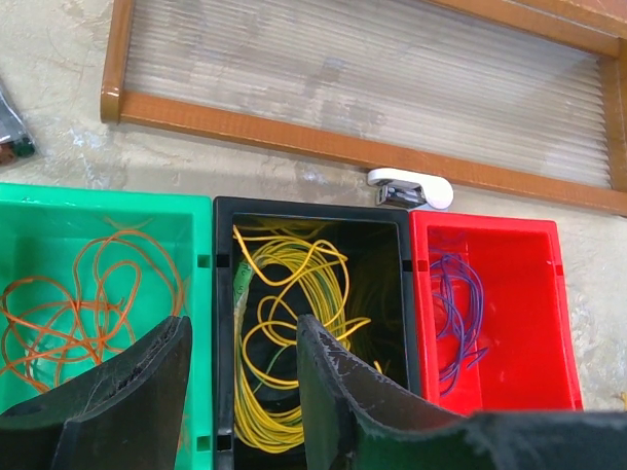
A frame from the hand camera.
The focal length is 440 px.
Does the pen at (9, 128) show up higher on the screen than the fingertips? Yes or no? Yes.
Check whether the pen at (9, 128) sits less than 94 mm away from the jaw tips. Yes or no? no
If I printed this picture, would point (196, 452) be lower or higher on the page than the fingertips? Point (196, 452) is lower in the picture.
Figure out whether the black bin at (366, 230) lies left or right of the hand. I'd say right.
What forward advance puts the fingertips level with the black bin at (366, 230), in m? It's 0.110 m.
